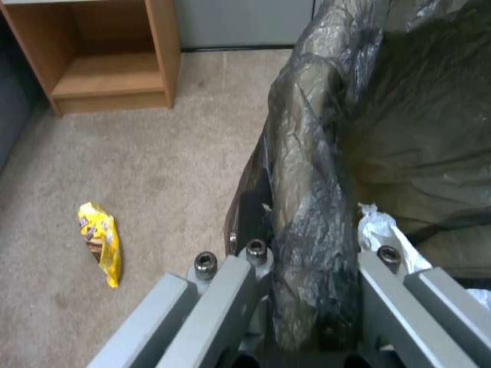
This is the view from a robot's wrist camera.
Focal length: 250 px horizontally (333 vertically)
Width of the yellow snack wrapper please. Report lengths in cm. A rough figure will do.
7 centimeters

